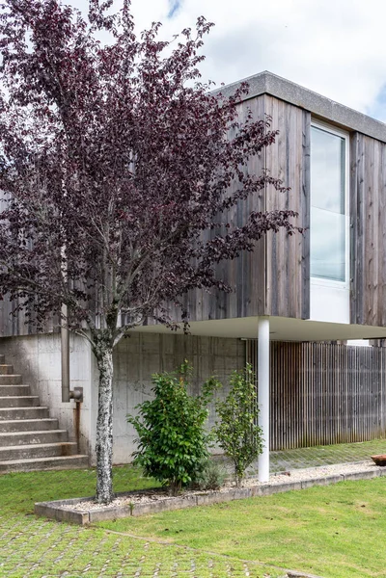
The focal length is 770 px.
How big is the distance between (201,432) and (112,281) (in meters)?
2.17

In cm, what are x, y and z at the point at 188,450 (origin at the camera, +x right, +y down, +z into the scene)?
(-5, 194, 918)

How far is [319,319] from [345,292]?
82cm

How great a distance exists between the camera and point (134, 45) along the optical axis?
9.11 m

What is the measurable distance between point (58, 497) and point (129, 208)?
3.82 meters

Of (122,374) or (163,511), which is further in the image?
(122,374)

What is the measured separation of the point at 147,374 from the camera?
14344mm

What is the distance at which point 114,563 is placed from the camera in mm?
6379

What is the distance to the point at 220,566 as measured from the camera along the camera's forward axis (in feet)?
20.5

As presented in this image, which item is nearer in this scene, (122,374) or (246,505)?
(246,505)

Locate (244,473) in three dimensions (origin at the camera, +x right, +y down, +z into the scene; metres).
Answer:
(0.71, 2.53, 10.48)

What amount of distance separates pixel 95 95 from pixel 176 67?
1096 millimetres

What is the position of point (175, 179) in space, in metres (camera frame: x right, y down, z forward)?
(-0.21, -1.29, 8.99)

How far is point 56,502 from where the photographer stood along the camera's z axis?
8602mm

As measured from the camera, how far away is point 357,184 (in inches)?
493

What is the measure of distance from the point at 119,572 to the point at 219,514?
102 inches

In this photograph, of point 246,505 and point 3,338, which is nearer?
point 246,505

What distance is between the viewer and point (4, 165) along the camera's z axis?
908 cm

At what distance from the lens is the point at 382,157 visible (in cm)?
1324

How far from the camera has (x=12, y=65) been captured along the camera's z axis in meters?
9.00

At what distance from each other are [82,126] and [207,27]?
2034 mm
